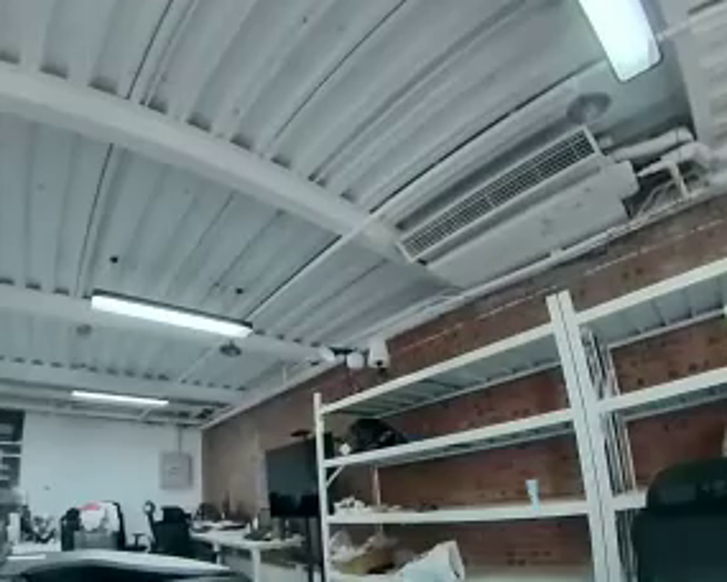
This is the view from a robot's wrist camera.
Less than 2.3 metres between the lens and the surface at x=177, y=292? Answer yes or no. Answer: no
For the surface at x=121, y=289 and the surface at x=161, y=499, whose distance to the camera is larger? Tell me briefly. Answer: My answer is the surface at x=161, y=499.
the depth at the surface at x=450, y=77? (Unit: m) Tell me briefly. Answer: Roughly 1.82 metres from the viewpoint.
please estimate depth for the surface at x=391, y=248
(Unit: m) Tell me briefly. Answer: Around 2.68 metres.
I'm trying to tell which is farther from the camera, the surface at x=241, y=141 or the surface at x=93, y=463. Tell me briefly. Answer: The surface at x=93, y=463 lies farther out.
